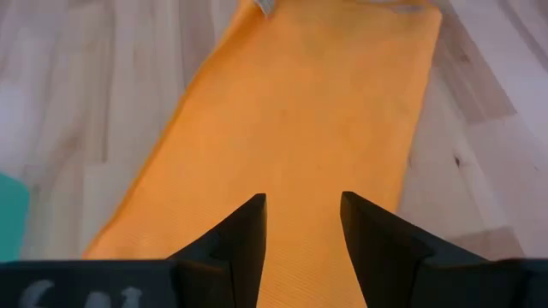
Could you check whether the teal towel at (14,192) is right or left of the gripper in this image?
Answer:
left
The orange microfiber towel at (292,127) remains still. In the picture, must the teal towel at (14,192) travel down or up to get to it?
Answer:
up
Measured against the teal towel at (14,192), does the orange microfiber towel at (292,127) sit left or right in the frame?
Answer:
right
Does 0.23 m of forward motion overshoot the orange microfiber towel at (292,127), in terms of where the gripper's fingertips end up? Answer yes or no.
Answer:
yes
